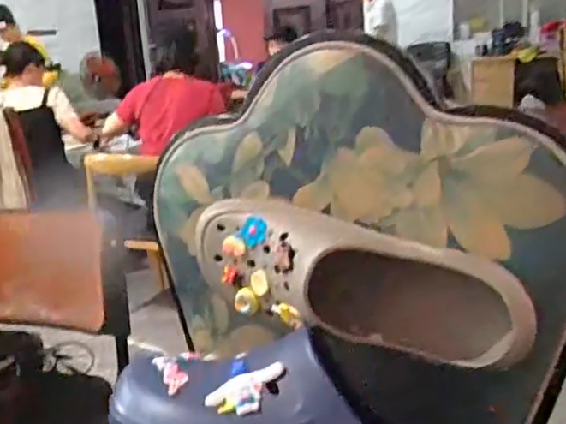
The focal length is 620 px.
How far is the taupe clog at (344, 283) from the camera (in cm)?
51.2
